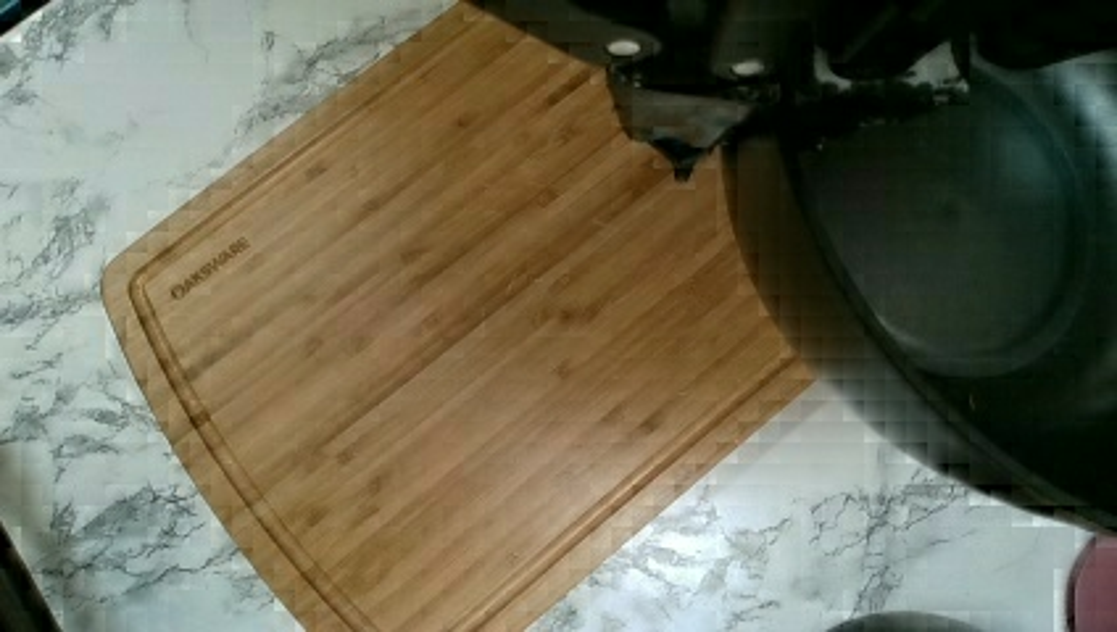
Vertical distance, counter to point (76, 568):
0.0 cm.
